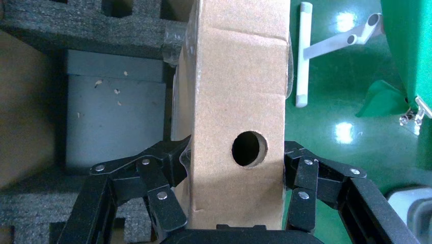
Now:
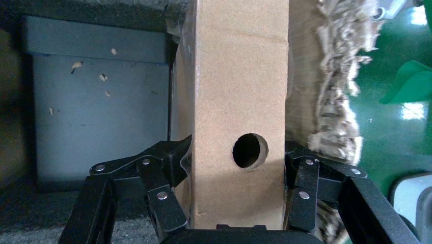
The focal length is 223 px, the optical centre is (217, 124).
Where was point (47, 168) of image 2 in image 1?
[73, 157]
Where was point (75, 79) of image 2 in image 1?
[97, 92]
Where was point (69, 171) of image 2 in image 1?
[88, 160]
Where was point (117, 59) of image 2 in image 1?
[127, 78]
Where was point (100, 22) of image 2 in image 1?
[116, 53]
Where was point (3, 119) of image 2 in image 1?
[45, 120]
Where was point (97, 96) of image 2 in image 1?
[112, 105]
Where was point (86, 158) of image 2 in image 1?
[101, 151]
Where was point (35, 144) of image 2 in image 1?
[66, 139]
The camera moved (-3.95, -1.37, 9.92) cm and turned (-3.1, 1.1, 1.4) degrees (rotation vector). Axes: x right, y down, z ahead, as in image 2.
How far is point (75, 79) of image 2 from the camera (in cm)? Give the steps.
In image 1: (97, 92)
Lens distortion: small
Without the rotation = (97, 92) rotated by (3.1, -1.1, -1.4) degrees = (89, 82)
Disparity in x = 89 - 75 = 14 px
Pixels from centre = 89 - 217 = -128 px
Depth = (focal length * move right - pixels from centre * move ahead) / disparity = (223 * (-3.95) - (-128) * 9.92) / 14 = (-880.85 - (-1269.76)) / 14 = 388.91 / 14 = 27.8 cm
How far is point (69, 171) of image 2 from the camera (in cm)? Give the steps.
In image 1: (88, 160)
Lens distortion: small
Without the rotation = (88, 160) rotated by (3.1, -1.1, -1.4) degrees = (84, 151)
Disparity in y = 151 - 171 = -20 px
Pixels from centre = 151 - 124 = 27 px
Depth = (focal length * move down - pixels from centre * move ahead) / disparity = (223 * (-1.37) - 27 * 9.92) / (-20) = (-305.51 - 267.84) / (-20) = -573.35 / (-20) = 28.7 cm
